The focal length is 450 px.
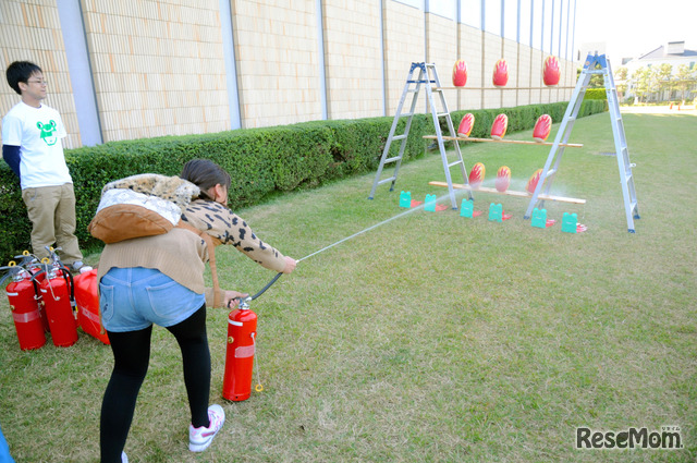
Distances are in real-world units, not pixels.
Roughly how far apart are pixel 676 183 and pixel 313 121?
24.5 ft

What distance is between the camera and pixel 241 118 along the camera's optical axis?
8953 millimetres

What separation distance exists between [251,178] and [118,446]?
5766 millimetres

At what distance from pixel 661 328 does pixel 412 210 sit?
3958mm

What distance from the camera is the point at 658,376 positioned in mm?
2861

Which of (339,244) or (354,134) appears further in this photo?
(354,134)

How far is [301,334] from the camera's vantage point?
345cm

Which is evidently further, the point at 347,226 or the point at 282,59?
the point at 282,59

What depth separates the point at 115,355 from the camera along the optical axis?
201cm

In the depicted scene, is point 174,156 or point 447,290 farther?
point 174,156

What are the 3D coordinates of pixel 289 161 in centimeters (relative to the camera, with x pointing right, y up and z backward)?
(-109, 128, -825)

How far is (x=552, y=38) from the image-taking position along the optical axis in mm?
32062

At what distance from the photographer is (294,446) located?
7.77 ft

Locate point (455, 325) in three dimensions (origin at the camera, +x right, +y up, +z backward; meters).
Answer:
(0.84, -0.74, -3.54)

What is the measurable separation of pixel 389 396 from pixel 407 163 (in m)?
9.42

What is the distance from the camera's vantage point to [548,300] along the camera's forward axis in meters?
3.94

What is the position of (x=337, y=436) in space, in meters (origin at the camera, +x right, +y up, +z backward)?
(-0.06, -1.11, -2.43)

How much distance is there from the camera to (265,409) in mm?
2648

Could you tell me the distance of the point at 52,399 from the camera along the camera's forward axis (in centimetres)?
275

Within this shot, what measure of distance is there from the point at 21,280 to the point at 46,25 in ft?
13.8

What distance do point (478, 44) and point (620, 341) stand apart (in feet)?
64.9

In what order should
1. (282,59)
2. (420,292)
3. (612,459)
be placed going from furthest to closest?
(282,59)
(420,292)
(612,459)

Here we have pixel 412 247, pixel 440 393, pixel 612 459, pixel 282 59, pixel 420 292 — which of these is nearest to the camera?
pixel 612 459
